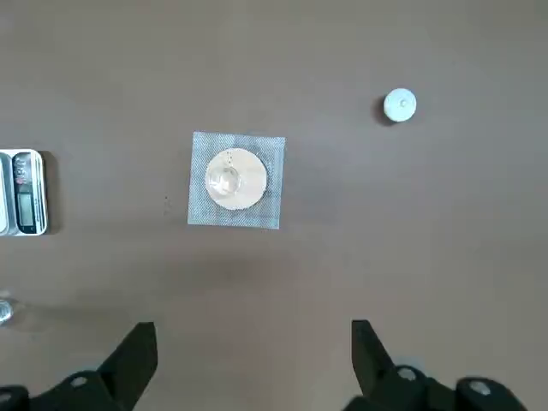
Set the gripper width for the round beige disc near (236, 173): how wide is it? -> 83 mm
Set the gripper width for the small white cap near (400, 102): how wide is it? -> 52 mm
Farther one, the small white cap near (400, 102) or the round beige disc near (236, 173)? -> the small white cap
